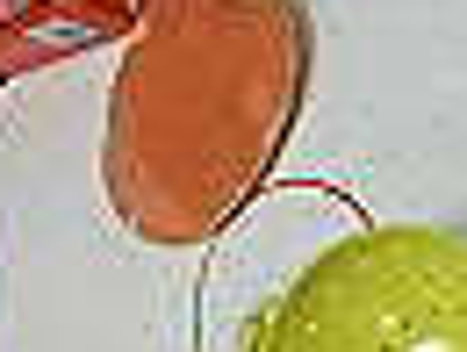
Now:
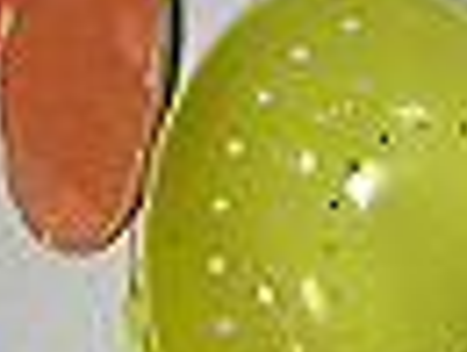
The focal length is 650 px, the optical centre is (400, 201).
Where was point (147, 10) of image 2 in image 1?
[278, 88]
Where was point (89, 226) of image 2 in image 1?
[177, 227]
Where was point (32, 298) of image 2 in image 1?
[100, 261]
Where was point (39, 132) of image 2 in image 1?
[148, 136]
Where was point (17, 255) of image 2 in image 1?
[93, 220]
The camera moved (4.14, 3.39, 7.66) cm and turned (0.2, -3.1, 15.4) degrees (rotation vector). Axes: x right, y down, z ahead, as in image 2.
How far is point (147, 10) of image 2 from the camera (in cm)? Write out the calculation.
In image 1: (278, 88)
Lens distortion: small
Corrected for the turn = (278, 88) rotated by (-0.2, 3.1, -15.4) degrees = (289, 123)
Parallax in x = 289 - 147 = 142 px
Pixels from centre = 289 - 400 = -111 px
Depth = (focal length × move right - pixels from centre × move ahead) / parallax = (650 × 4.14 - (-111) × 7.66) / 142 = (2691 - (-850.26)) / 142 = 3541.26 / 142 = 24.9 cm
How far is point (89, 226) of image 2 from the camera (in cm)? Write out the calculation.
In image 1: (177, 227)
Lens distortion: small
Corrected for the turn = (177, 227) rotated by (-0.2, 3.1, -15.4) degrees = (230, 282)
Parallax in x = 230 - 89 = 141 px
Pixels from centre = 230 - 400 = -170 px
Depth = (focal length × move right - pixels from centre × move ahead) / parallax = (650 × 4.14 - (-170) × 7.66) / 141 = (2691 - (-1302.2)) / 141 = 3993.2 / 141 = 28.3 cm
